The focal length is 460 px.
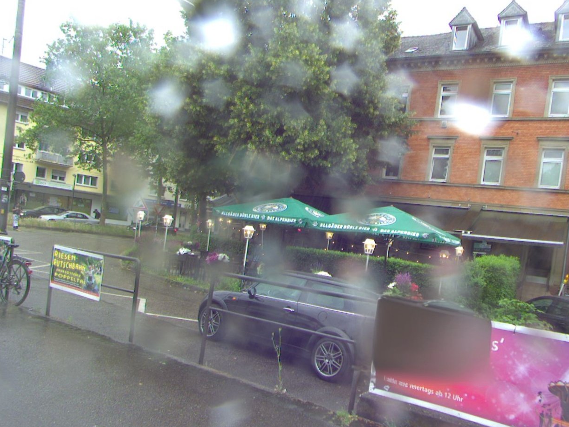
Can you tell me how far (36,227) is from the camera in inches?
1350

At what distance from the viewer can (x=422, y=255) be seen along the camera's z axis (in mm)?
25082

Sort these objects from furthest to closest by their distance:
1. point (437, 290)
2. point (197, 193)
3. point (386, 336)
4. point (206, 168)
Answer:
1. point (197, 193)
2. point (206, 168)
3. point (437, 290)
4. point (386, 336)

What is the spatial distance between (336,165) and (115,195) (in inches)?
1836

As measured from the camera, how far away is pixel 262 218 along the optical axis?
1581 cm

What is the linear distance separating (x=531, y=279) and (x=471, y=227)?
14.7ft

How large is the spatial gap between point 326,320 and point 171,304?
21.0 feet

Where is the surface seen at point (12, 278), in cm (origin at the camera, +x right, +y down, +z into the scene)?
(-440, 104, 782)

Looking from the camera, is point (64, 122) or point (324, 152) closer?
point (324, 152)

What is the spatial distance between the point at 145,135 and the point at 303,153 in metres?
11.6

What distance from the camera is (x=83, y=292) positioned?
6.59 meters

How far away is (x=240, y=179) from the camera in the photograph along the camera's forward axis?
19662 millimetres

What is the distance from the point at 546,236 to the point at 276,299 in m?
17.0

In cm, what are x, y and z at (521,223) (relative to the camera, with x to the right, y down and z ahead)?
(1153, 42, 2157)

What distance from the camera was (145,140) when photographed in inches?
1039

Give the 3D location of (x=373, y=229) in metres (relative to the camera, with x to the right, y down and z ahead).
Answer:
(2.63, 0.46, 13.36)

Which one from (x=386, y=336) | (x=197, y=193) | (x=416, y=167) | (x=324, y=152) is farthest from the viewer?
(x=416, y=167)

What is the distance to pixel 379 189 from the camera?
2695 centimetres

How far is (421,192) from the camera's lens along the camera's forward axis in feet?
83.6

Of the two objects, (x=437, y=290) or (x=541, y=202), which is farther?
(x=541, y=202)

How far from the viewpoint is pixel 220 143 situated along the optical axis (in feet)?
65.0

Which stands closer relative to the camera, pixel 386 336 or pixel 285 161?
pixel 386 336

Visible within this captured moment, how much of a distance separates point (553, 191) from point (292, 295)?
18.7m
